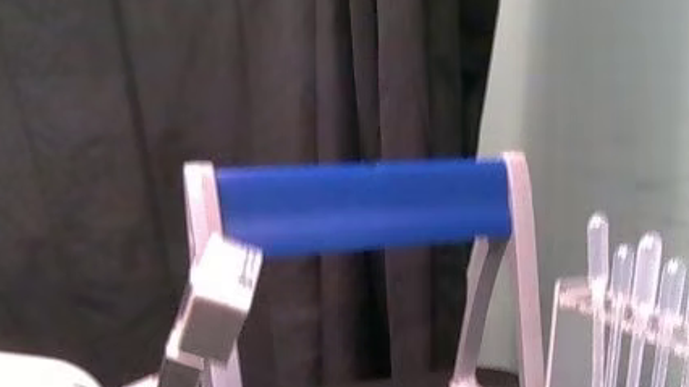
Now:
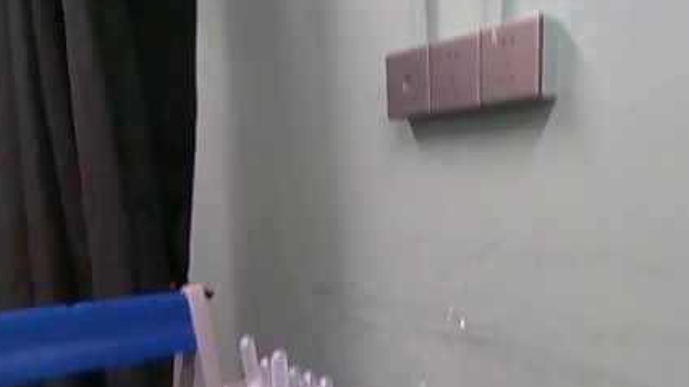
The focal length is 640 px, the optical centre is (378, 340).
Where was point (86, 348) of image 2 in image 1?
[386, 220]
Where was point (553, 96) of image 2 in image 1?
out of view
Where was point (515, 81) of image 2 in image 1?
out of view
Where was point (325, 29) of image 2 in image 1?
out of view
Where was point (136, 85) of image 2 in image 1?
out of view
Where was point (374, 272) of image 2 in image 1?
out of view
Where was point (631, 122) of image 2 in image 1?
out of view
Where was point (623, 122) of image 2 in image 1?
out of view
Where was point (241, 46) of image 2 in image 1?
out of view
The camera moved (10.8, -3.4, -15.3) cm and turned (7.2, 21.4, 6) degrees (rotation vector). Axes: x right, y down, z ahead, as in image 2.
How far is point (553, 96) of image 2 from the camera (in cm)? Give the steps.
Same point in image 1: out of view, so can't triangulate
Depth: about 77.0 cm
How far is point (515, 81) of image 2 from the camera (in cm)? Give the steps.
Same point in image 1: out of view, so can't triangulate
Depth: about 77.4 cm
